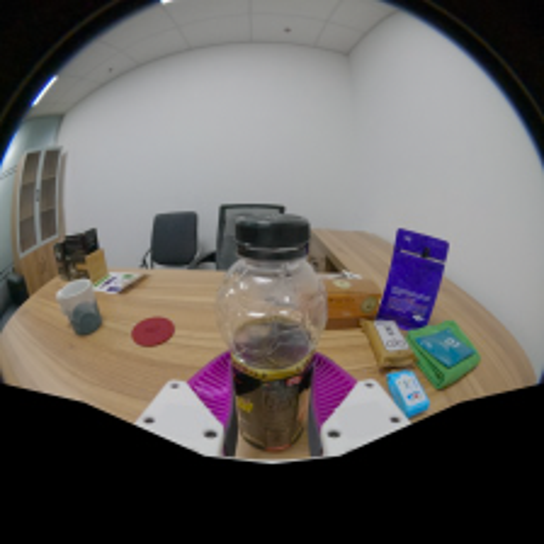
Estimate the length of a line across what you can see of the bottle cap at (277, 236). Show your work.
Real size ≈ 3.3 cm
Edge pixels: (236, 236), (309, 236)
Apparent size = 309 - 236 = 73 px
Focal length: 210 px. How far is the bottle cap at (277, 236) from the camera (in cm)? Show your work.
Distance from the camera = focal length × real size / apparent size = 210 × 3.3 / 73 = 9.5 cm
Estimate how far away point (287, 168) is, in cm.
154.0
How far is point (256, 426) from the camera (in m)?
0.125
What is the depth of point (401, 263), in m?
0.368
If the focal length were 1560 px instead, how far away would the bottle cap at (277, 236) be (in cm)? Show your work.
Distance from the camera = focal length × real size / apparent size = 1560 × 3.3 / 73 = 70.5 cm
